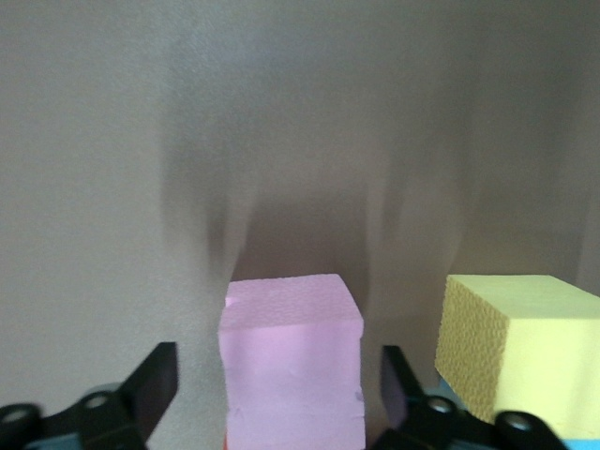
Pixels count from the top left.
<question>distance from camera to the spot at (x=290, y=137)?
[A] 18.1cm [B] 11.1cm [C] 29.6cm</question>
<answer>[A]</answer>
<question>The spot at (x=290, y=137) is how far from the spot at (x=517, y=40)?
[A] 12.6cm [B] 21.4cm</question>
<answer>[A]</answer>
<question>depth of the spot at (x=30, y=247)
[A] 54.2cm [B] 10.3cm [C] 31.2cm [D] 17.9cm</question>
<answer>[D]</answer>
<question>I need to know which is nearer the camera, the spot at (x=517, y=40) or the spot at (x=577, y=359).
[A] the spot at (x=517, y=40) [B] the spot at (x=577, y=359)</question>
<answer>[B]</answer>
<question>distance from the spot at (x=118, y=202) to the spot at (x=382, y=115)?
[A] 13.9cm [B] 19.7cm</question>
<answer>[A]</answer>
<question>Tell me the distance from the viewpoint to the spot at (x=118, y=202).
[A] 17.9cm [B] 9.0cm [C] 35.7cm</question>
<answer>[A]</answer>
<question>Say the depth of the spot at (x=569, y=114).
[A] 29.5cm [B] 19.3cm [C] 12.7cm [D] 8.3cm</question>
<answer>[B]</answer>
